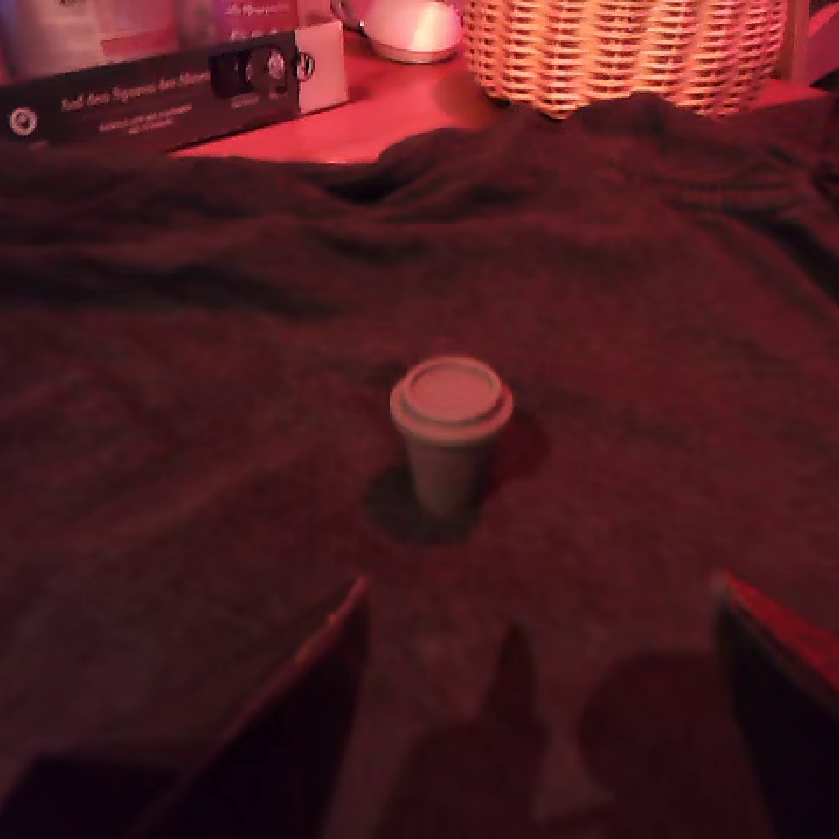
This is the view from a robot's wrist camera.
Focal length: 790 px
Which side should I shove the cloth at x=768, y=388 from, right or left, so it slides out of the frame across the closer side edge?
left

Mirror this picture across its vertical midline: is the cloth at x=768, y=388 now left or right of centre?
left

